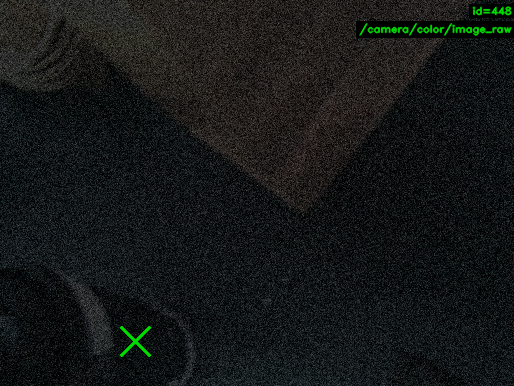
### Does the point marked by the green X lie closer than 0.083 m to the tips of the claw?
no

